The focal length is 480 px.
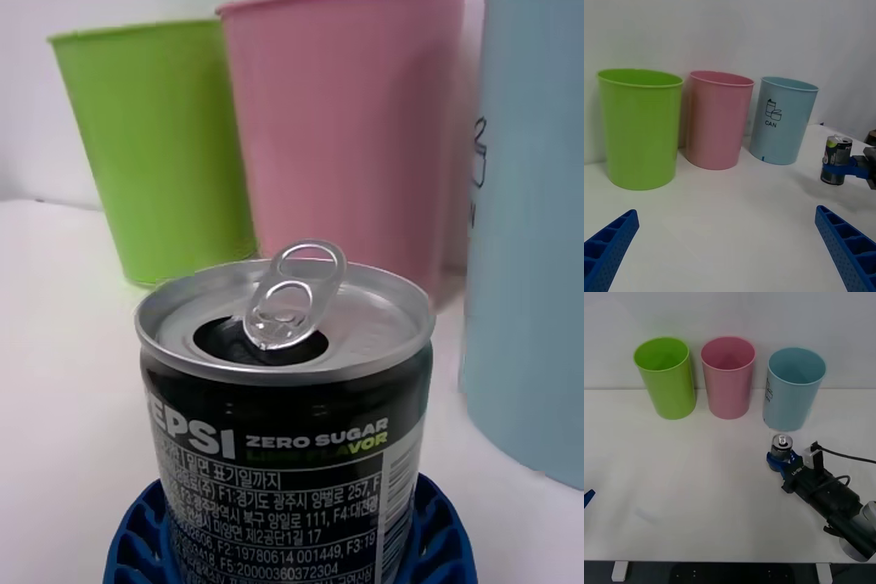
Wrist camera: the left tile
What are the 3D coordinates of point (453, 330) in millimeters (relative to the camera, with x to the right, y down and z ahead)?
(119, 29, 353)

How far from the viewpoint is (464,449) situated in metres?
0.25

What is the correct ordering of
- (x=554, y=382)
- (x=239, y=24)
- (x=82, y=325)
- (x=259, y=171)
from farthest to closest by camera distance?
(x=82, y=325) → (x=259, y=171) → (x=239, y=24) → (x=554, y=382)

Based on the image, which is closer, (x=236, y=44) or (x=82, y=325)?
(x=236, y=44)

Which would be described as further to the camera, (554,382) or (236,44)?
(236,44)

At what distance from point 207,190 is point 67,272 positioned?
218 millimetres

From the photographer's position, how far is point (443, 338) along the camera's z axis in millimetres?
344

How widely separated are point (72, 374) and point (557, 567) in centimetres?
32.0

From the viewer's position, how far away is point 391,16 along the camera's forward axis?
0.856 feet

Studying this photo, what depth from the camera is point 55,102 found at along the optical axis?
680 millimetres

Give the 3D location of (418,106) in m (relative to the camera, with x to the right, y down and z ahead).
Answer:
(0.074, -0.109, 0.287)

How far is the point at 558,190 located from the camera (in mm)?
179

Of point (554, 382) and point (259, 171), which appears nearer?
point (554, 382)

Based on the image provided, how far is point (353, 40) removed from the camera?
0.27 m

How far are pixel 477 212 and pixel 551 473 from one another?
13.1 cm

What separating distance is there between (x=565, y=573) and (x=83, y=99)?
0.44 metres

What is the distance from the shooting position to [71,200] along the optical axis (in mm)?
766

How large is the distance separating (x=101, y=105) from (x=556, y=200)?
0.35m

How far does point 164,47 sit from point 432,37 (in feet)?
0.67

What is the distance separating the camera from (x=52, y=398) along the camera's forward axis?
32.5 cm

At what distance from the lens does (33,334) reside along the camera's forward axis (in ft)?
1.35

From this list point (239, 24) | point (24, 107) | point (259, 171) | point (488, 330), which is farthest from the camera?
point (24, 107)

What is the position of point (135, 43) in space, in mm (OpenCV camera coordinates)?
(-116, -185, 363)
